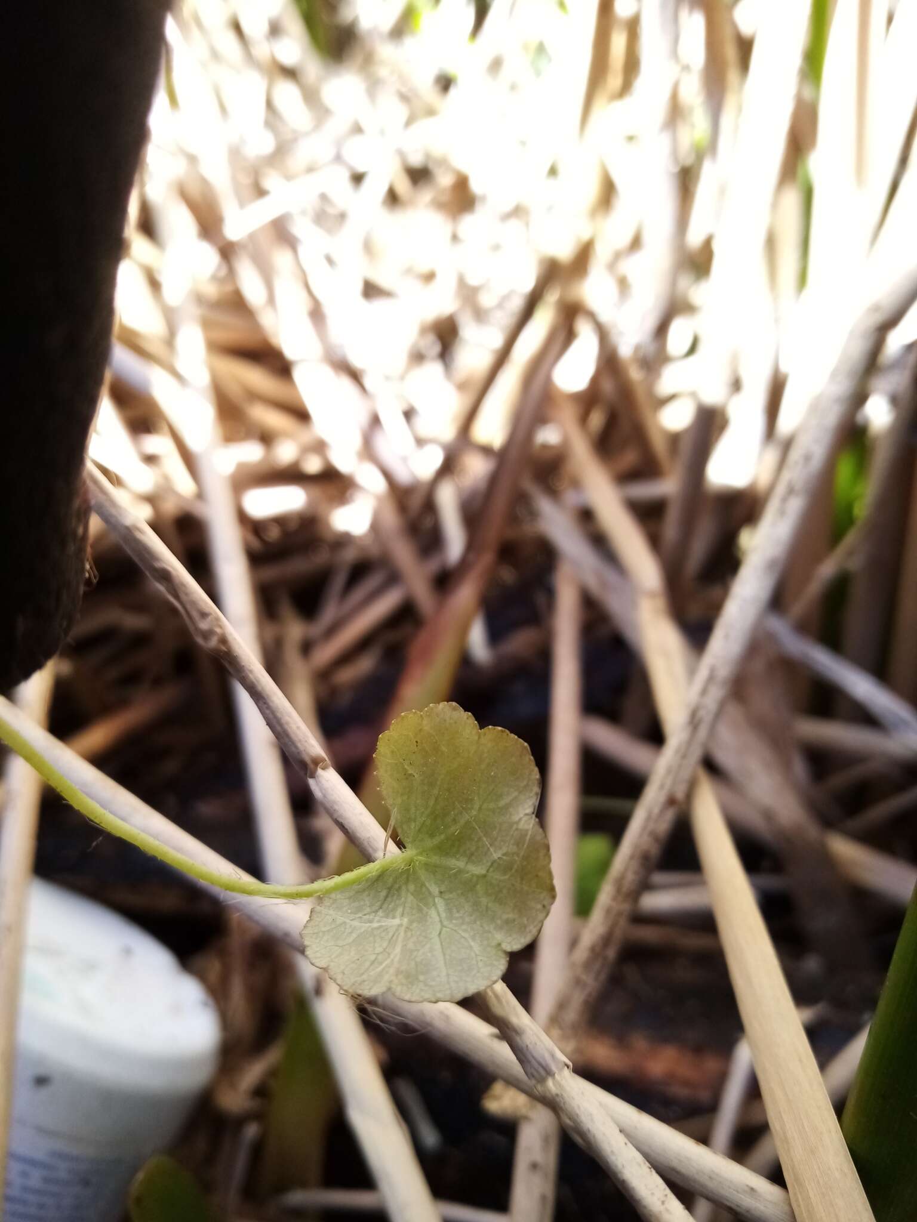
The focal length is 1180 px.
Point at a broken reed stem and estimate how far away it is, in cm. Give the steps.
Pixel: (236, 661)
Edge pixels: (86, 471), (379, 855)
Span in the image = √((379 - 86)² + (855 - 471)²) = 483 px
Physical span ≈ 4.7 cm
Distance = focal length × physical span / span in the image = 1180 × 4.7 / 483 = 11.5 cm
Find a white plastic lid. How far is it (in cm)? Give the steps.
Pixel: (111, 999)
Edge pixels: (28, 920), (205, 1084)
Span in the image = √((205 - 28)² + (1084 - 920)²) = 241 px
Physical span ≈ 3.8 cm
Distance = focal length × physical span / span in the image = 1180 × 3.8 / 241 = 18.6 cm
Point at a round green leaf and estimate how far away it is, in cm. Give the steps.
Pixel: (444, 866)
Edge pixels: (397, 995), (491, 728)
Span in the image = √((491 - 397)² + (995 - 728)²) = 283 px
Physical span ≈ 2.4 cm
Distance = focal length × physical span / span in the image = 1180 × 2.4 / 283 = 10.0 cm
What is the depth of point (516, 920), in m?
0.098
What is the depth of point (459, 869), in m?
0.100
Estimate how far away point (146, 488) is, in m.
0.257
